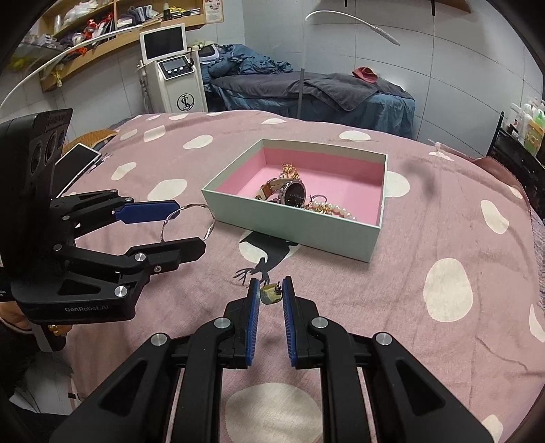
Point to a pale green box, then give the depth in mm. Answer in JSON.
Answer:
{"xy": [293, 235], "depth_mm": 215}

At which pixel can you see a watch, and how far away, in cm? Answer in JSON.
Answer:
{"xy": [293, 194], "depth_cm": 24.5}

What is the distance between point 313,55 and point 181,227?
1925 mm

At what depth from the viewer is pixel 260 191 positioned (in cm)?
27.1

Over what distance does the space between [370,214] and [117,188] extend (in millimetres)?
454

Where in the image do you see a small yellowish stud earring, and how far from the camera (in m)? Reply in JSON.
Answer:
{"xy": [270, 295], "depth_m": 0.119}

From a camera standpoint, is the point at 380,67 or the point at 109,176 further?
the point at 380,67

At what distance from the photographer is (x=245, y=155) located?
29.3 centimetres

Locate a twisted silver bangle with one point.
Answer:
(208, 230)

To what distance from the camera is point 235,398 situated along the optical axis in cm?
11.3

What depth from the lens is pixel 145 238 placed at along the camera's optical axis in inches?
9.49

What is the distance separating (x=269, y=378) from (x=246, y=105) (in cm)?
150.6

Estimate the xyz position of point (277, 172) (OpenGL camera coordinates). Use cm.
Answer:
(0.9, 9.1, -32.7)

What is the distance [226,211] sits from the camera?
0.24m

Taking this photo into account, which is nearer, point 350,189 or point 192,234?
point 192,234

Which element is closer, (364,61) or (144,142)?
(144,142)

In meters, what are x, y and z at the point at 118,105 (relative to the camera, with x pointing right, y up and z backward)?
(-1.347, 1.087, -1.207)

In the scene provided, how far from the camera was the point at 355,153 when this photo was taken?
0.26 meters

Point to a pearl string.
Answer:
[329, 208]

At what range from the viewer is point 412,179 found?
0.883 ft

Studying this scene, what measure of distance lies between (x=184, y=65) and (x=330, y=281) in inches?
63.32

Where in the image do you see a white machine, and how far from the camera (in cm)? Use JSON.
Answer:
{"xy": [174, 75], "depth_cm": 100.4}

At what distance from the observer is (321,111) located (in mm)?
795
